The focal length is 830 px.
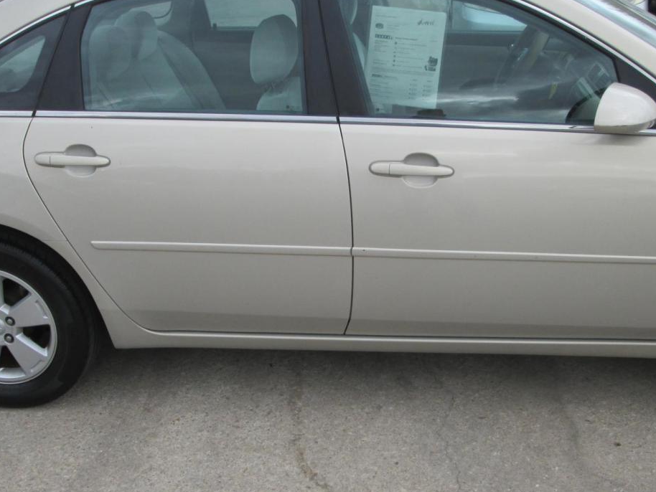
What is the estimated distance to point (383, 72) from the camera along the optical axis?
2.86 metres

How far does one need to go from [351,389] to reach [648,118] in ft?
4.97

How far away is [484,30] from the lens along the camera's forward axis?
112 inches

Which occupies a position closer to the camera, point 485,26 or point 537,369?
point 485,26

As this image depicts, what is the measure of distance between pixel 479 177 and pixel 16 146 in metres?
1.59

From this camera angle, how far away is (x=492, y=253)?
282 centimetres

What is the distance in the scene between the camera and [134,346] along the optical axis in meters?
3.17

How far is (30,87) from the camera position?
2.92m

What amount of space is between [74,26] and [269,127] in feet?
2.58

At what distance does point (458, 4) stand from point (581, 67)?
0.47 meters

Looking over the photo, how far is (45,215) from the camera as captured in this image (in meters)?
2.89

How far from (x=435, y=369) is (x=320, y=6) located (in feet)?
5.05

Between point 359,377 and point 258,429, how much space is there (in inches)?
21.1

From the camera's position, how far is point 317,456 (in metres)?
2.91

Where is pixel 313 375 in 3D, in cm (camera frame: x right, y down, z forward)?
(-6, 54, 344)

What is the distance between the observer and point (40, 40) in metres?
2.93

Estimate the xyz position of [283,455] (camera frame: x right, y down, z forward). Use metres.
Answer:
(-0.16, 0.75, 2.93)

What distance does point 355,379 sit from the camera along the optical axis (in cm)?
340

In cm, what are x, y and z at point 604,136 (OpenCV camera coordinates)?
(91, -36, 273)

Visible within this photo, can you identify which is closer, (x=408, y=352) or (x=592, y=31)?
(x=592, y=31)
